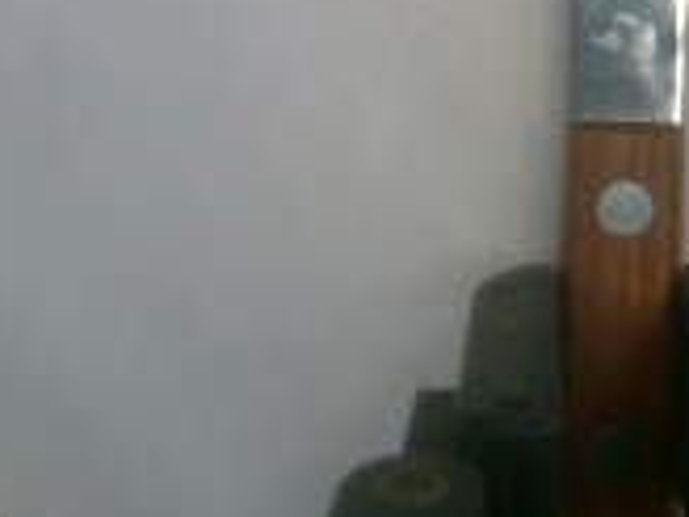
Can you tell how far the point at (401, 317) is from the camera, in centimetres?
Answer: It's roughly 11.4cm from the lens.
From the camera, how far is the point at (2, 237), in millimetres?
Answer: About 126mm from the camera.
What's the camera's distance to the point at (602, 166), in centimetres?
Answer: The depth is 8.6cm.
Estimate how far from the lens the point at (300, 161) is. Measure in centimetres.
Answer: The camera is 11.6cm from the point at (300, 161).
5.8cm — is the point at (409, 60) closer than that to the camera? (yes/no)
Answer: no
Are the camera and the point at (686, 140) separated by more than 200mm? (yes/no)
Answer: no
